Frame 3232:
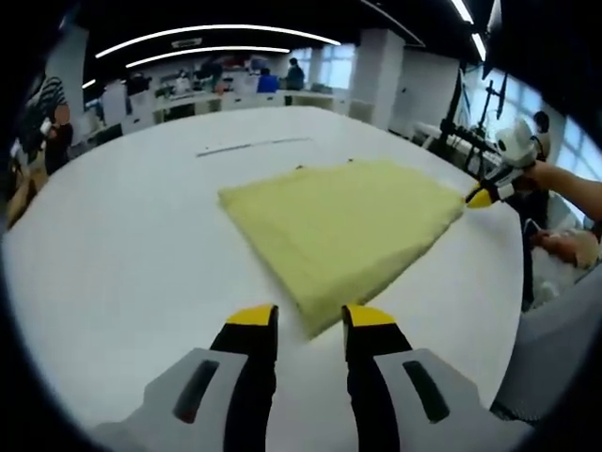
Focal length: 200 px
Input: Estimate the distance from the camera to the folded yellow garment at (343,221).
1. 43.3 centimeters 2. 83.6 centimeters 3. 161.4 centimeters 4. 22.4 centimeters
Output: 4
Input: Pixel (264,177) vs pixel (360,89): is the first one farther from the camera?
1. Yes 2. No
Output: 2
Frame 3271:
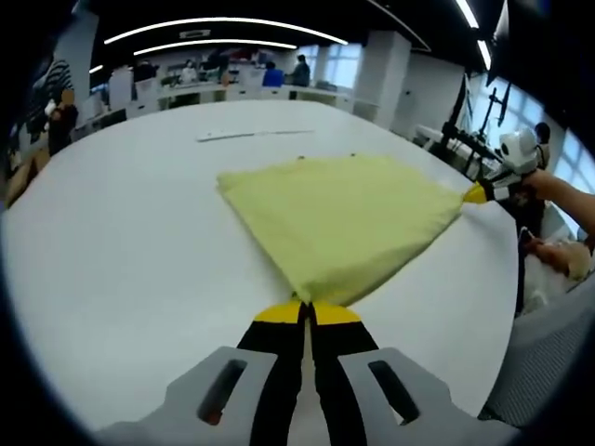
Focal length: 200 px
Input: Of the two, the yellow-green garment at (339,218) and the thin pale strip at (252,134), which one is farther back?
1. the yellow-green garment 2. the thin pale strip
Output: 2
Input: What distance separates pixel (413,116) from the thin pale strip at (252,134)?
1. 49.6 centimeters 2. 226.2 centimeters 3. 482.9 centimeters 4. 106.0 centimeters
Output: 3
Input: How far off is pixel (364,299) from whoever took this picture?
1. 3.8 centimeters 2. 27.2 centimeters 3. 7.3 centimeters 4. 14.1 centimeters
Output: 4
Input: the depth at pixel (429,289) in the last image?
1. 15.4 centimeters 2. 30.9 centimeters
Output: 1
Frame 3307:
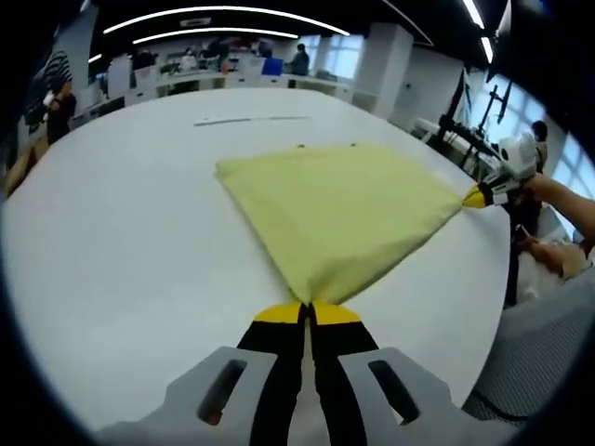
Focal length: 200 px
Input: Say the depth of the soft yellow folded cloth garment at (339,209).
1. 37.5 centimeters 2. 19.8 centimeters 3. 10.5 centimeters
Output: 2
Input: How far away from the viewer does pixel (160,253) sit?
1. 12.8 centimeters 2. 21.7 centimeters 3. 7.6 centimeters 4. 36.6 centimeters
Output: 1
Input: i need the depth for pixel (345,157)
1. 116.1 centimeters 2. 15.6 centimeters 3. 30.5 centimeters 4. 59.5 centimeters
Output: 3
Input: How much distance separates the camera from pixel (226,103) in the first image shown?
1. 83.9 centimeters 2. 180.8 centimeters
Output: 2
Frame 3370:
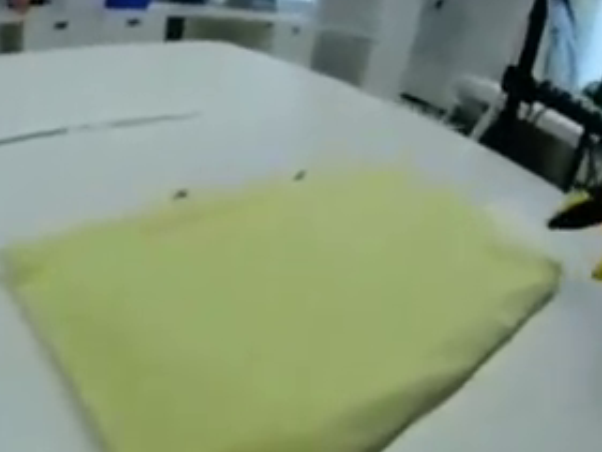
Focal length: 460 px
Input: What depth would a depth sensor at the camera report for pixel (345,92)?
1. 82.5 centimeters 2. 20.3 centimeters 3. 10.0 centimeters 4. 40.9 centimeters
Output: 1
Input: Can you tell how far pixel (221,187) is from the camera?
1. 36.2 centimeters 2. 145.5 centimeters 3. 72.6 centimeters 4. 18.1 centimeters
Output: 1
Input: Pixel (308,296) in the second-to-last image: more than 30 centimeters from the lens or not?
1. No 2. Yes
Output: 1
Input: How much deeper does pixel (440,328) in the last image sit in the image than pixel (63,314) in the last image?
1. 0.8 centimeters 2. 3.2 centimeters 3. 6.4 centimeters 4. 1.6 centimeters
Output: 3
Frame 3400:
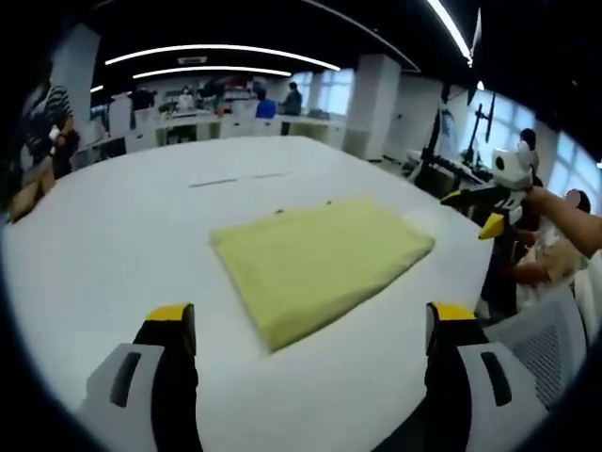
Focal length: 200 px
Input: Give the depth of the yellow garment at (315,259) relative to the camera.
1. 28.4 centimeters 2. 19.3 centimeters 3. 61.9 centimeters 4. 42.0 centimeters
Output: 1
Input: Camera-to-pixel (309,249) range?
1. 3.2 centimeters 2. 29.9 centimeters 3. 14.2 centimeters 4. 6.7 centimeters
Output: 2
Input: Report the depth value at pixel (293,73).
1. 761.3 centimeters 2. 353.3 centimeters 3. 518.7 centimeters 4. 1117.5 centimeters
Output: 3
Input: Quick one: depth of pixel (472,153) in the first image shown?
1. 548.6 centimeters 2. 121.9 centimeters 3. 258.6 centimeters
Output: 2
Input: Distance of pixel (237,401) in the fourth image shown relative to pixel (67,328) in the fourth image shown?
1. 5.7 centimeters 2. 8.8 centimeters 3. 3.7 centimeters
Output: 2
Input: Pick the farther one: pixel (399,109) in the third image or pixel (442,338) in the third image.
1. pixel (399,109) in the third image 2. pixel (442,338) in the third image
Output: 1
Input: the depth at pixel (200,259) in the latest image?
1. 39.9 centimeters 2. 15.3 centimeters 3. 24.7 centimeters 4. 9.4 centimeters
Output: 3
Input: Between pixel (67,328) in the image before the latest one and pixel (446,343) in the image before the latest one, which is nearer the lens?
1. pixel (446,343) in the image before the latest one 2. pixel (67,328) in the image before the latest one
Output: 2
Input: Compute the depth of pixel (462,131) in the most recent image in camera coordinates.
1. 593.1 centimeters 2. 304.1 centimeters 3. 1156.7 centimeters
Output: 2
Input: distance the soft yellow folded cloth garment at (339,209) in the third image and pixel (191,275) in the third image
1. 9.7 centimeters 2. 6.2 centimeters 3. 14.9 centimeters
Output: 3
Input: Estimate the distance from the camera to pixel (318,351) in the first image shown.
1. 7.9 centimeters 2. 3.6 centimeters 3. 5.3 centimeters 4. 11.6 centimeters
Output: 4
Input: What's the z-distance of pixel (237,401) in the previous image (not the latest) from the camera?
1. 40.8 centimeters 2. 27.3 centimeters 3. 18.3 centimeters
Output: 3
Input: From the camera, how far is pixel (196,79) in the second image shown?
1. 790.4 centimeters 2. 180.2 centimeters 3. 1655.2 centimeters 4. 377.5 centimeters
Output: 4
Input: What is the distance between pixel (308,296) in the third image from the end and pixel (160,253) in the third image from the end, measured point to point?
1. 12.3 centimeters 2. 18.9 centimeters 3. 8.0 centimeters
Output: 1
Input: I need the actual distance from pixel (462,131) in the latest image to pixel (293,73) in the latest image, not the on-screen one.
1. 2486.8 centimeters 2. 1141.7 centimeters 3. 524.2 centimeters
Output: 3
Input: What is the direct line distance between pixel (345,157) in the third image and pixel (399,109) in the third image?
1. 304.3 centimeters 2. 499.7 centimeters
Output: 2
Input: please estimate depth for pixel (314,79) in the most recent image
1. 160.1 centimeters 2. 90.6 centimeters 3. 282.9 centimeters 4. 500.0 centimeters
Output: 4
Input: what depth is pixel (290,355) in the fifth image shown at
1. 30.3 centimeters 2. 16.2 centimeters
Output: 2
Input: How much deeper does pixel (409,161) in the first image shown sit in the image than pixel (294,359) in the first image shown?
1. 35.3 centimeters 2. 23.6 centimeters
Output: 1
